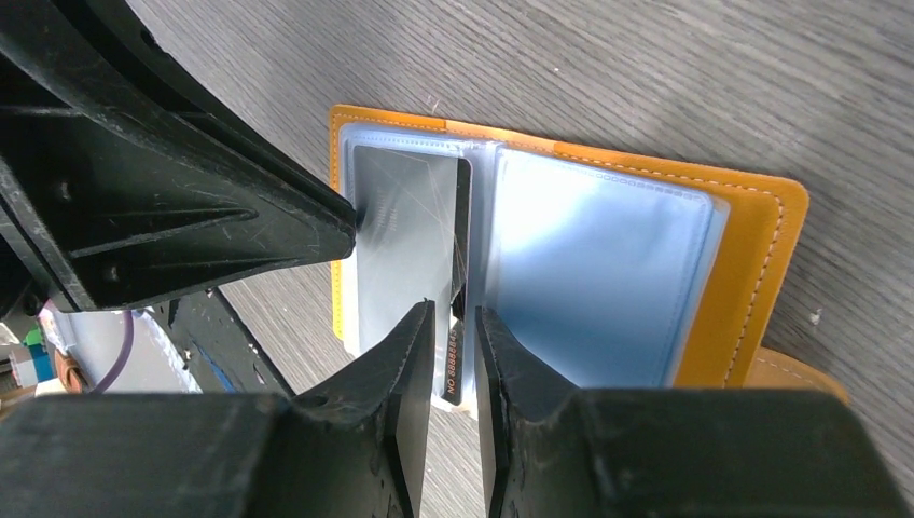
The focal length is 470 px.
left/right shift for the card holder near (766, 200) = Right by 70 millimeters
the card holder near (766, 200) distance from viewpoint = 101 millimeters
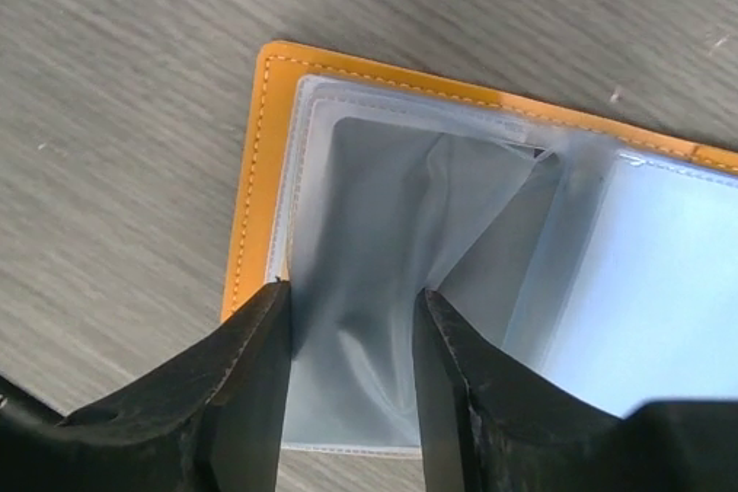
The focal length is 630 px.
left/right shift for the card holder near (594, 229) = Right by 56 millimeters
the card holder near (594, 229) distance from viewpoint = 143 millimeters
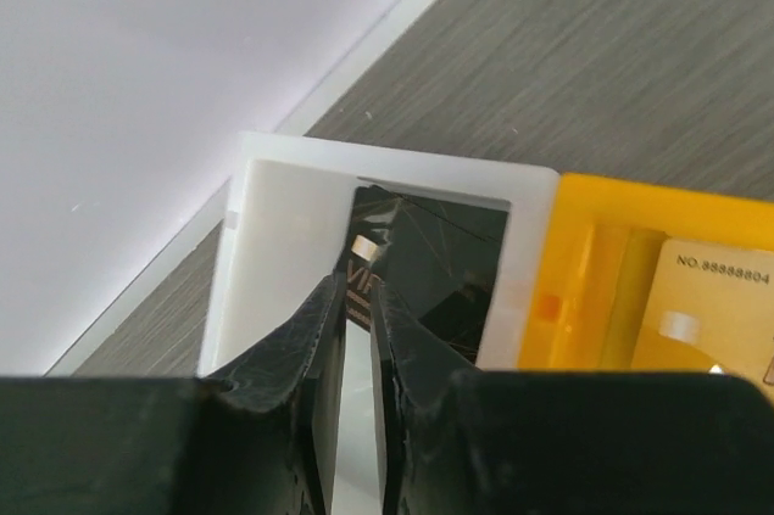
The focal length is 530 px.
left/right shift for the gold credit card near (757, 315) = Right by 123 millimeters
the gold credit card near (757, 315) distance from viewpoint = 159 millimeters
